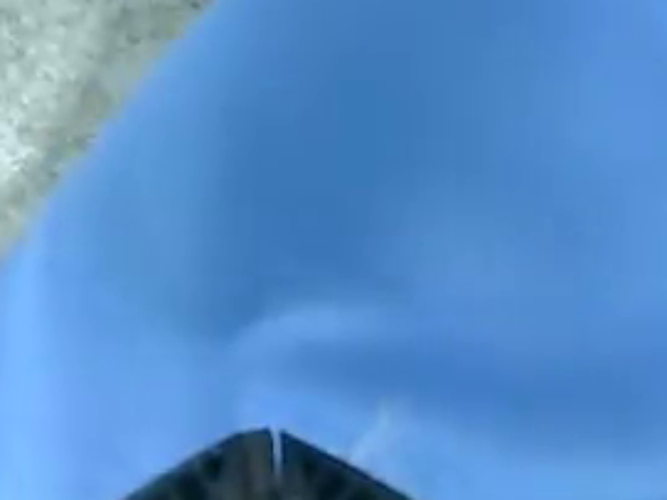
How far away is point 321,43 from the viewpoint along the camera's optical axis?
138 mm

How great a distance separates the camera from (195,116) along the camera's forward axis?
137 millimetres

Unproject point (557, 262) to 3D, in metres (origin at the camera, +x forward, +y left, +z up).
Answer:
(0.152, -0.031, -0.002)

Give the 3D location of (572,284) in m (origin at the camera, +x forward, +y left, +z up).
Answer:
(0.153, -0.033, -0.005)

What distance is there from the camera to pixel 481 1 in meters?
0.140

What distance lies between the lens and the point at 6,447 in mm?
137

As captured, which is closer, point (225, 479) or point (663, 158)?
point (225, 479)

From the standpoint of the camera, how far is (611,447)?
160 millimetres

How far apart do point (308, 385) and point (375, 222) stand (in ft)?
0.077

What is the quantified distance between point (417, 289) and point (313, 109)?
2.9cm

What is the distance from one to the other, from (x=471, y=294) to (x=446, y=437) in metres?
0.021

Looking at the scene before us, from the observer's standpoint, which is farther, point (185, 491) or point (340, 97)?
point (340, 97)

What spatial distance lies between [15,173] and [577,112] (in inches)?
3.08

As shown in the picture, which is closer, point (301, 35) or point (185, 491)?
point (185, 491)

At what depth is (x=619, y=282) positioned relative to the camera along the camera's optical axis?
0.502 ft

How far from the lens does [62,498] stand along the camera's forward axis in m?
0.138

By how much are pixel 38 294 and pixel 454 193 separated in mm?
55

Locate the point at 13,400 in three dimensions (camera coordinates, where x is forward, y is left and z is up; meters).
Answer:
(0.136, 0.039, -0.018)

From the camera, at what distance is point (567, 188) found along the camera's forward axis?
149 millimetres

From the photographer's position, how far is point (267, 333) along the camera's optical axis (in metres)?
0.145

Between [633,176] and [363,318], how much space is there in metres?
0.041
